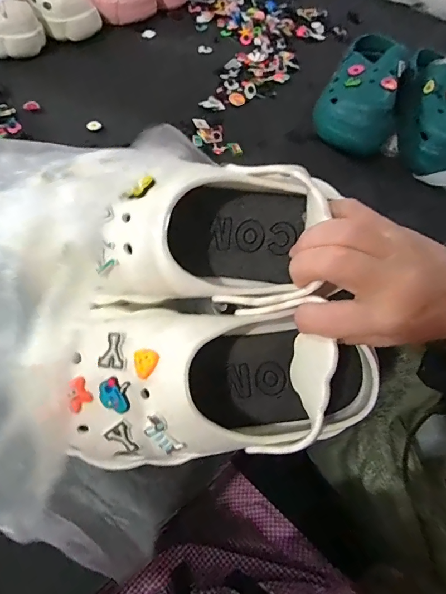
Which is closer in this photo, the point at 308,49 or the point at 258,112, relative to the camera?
the point at 258,112

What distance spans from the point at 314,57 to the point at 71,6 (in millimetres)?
494

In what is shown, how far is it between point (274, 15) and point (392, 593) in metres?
1.11

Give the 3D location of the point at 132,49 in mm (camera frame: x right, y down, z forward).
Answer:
(-185, -506, 834)

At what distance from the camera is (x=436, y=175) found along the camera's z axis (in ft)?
2.00

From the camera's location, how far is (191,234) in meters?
0.34

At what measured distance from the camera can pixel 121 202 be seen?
276 mm

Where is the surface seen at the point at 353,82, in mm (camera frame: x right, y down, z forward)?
(201, -330, 627)

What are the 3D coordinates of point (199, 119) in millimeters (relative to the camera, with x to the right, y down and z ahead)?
(-39, -297, 682)

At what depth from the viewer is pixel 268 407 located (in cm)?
29.5

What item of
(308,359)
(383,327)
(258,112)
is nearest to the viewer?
(383,327)

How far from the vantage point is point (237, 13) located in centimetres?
94.5

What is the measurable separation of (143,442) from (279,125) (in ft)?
2.09

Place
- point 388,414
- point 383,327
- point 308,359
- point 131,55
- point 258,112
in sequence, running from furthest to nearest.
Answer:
point 131,55, point 258,112, point 388,414, point 308,359, point 383,327

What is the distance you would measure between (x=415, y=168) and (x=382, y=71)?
0.16 metres

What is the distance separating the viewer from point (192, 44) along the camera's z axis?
2.830 ft

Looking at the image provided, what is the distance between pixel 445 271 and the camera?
25.3 cm

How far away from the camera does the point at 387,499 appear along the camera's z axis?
1.649 ft

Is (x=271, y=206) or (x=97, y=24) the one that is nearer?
(x=271, y=206)

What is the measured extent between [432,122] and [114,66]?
1.938 feet

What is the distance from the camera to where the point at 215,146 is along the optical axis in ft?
2.16

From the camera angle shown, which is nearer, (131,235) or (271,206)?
(131,235)

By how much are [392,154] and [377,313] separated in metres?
0.54
